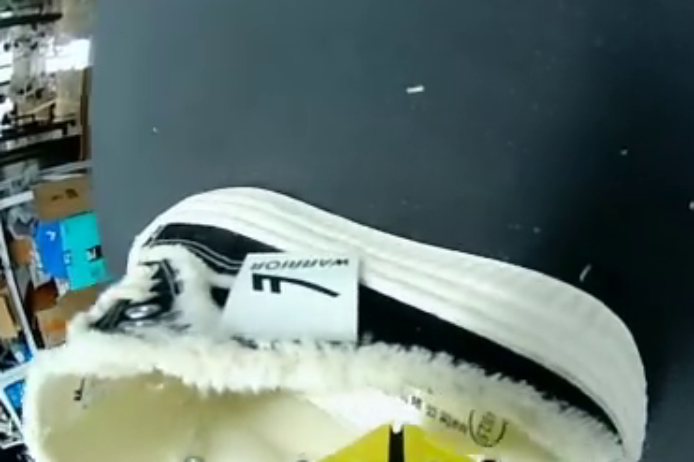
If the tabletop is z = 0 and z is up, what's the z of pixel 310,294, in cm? Its height is 4.8cm.
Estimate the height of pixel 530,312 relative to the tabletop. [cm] Its height is 1.8cm.
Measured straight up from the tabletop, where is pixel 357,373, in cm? Its height is 6.0cm.
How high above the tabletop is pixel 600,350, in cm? Its height is 1.6cm.
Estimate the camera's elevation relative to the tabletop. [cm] It's 10.9cm up.
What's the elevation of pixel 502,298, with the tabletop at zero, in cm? Its height is 1.7cm.
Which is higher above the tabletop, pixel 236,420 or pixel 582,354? Pixel 236,420 is higher.
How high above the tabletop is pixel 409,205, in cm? Its height is 0.0cm.
